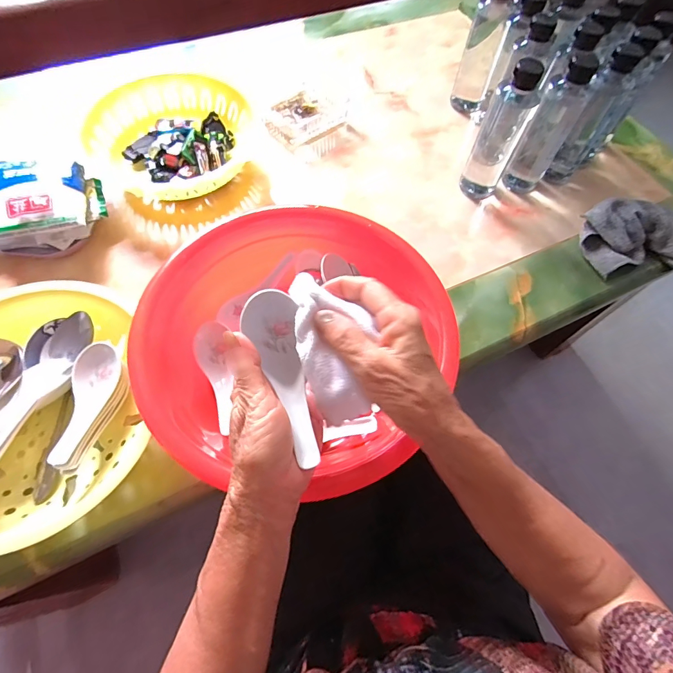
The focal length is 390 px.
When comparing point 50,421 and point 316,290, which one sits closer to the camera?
point 316,290

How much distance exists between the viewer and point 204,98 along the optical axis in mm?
605

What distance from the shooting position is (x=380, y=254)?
0.44 metres

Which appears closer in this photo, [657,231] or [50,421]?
[50,421]

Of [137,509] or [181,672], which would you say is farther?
[137,509]

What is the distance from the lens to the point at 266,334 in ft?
0.95

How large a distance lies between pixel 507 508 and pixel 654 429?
107.0 centimetres

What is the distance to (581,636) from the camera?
0.28 metres

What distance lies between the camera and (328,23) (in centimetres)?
79.2

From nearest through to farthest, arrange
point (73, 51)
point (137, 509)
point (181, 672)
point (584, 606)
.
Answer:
point (181, 672) → point (584, 606) → point (137, 509) → point (73, 51)

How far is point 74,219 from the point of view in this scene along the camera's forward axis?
470 mm

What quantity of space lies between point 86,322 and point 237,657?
0.35 meters

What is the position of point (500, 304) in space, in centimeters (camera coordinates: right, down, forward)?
(21.1, -4.1, 50.3)

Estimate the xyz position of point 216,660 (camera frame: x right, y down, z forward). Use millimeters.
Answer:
(-73, 197, 237)

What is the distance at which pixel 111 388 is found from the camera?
40.3 centimetres

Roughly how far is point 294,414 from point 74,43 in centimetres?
108.2

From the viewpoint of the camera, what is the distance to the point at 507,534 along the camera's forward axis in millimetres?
277

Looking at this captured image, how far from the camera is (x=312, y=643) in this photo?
37.4 centimetres

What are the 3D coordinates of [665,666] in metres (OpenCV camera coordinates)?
(0.182, 0.182, 0.216)

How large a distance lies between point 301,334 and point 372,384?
0.06 m

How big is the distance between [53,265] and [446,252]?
1.716 ft

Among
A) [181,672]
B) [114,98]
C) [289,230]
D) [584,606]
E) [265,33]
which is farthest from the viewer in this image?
[265,33]

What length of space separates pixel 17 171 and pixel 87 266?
0.14 m
